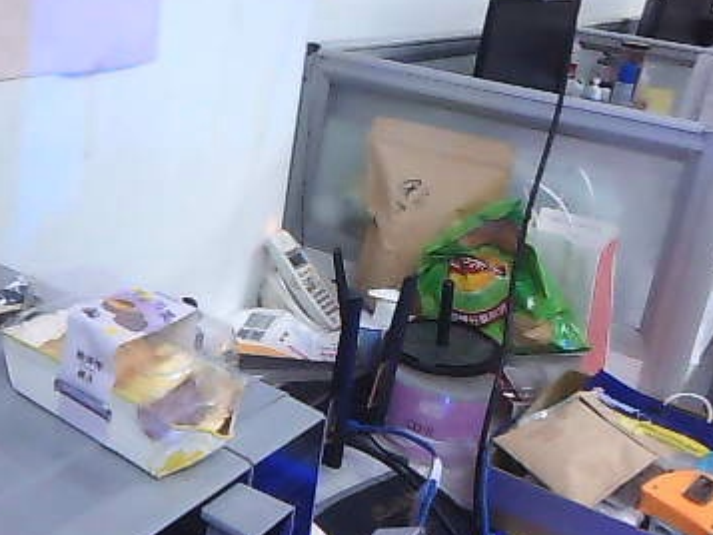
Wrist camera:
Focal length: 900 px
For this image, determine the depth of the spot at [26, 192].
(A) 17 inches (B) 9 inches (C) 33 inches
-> (C)
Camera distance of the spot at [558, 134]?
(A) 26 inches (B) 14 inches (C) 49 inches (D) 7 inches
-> (C)
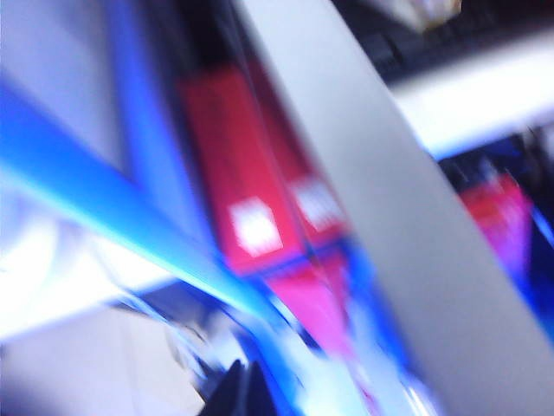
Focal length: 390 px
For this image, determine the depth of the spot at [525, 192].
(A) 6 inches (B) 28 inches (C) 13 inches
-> (B)
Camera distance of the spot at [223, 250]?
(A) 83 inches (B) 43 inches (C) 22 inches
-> (C)
